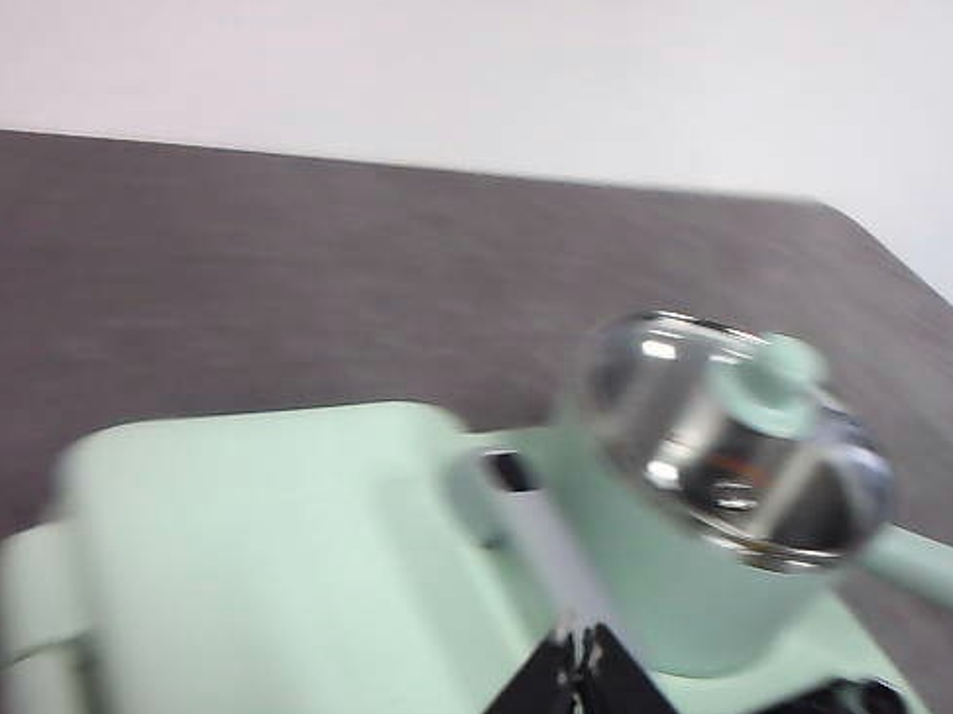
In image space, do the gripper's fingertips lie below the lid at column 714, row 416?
Yes.
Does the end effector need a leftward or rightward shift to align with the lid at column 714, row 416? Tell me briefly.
Right, that's it.
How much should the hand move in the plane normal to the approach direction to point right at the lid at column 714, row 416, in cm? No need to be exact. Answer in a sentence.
Go 6cm to the right and 5cm down.
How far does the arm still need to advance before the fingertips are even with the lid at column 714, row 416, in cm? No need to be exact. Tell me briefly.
Close to 26cm.
